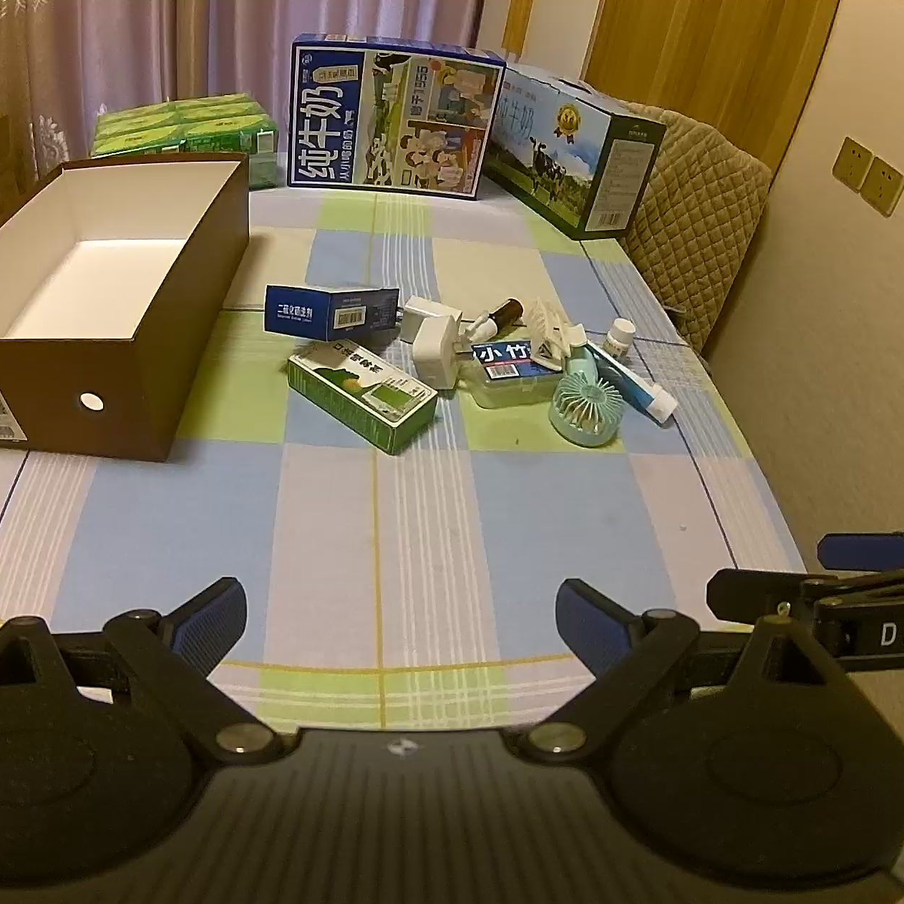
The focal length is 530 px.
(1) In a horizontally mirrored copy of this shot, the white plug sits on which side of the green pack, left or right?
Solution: left
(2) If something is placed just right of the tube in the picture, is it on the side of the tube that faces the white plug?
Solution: no
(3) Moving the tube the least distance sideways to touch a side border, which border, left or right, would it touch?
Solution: right
